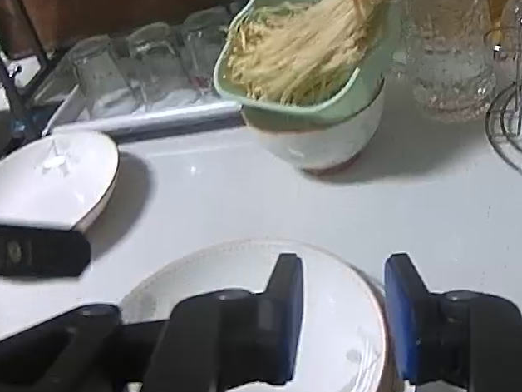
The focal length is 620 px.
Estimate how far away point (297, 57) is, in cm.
44.4
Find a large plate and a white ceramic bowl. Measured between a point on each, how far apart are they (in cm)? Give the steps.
Large plate: at (59, 178), depth ≈ 56.7 cm
White ceramic bowl: at (317, 148), depth ≈ 45.5 cm
Difference in the image plane ≈ 26.6 cm
Depth difference = 56.7 − 45.5 = 11.2 cm
Total distance = √(difference in the image plane² + depth difference²) = √(26.6² + 11.2²) = 28.9 cm
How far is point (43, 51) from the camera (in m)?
0.639
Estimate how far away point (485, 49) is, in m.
0.499
